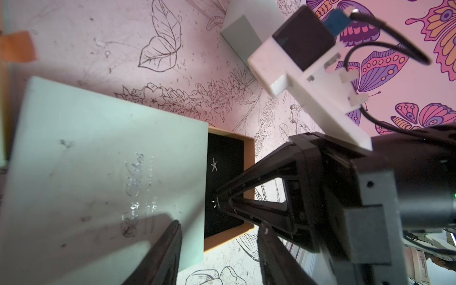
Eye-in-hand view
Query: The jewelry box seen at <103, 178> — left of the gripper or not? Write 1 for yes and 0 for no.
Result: 1
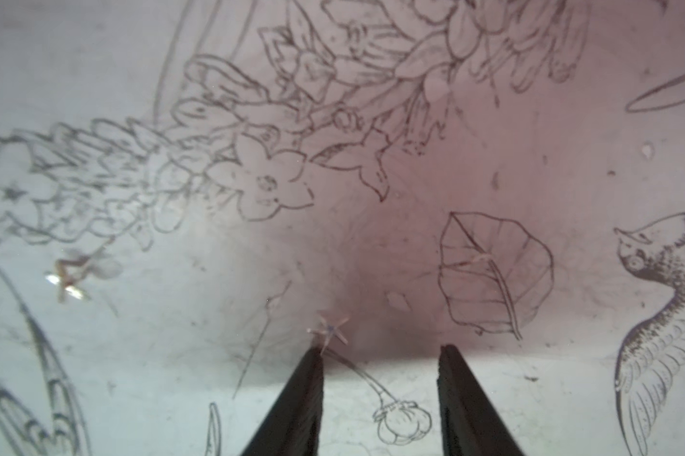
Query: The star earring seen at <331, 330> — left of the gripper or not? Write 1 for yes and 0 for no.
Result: 1
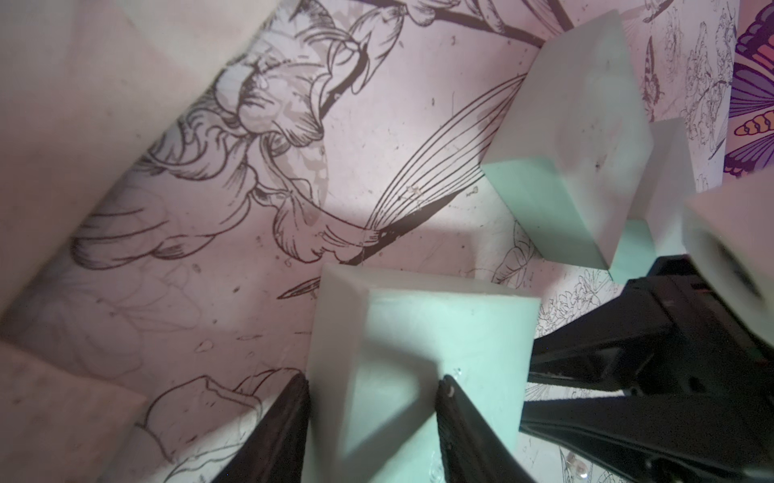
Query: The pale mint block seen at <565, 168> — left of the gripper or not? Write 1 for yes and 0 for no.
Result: 0
